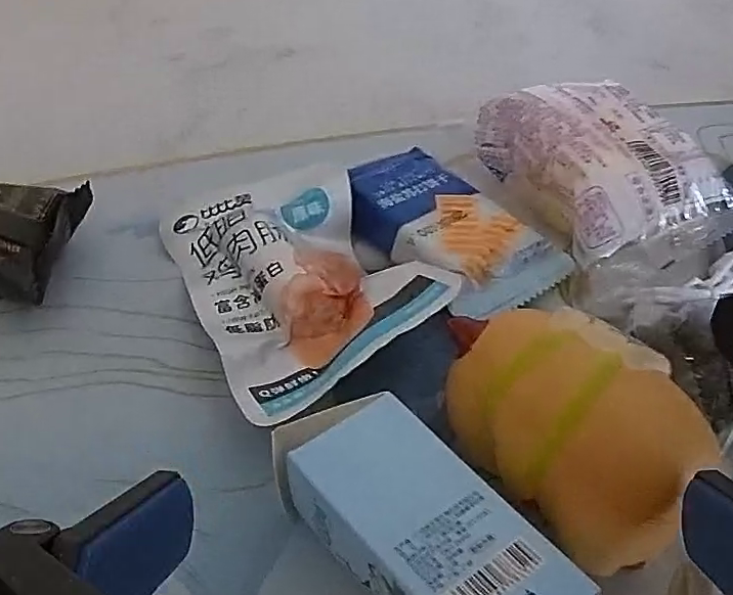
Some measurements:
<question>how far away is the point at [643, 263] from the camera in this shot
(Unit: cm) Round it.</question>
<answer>25 centimetres</answer>
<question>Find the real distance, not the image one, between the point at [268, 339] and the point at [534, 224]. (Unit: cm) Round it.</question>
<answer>10 centimetres</answer>
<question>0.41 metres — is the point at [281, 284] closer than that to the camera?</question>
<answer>Yes</answer>
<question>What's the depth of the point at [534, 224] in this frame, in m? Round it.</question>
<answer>0.26 metres</answer>
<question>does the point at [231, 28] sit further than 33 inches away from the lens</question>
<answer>No</answer>
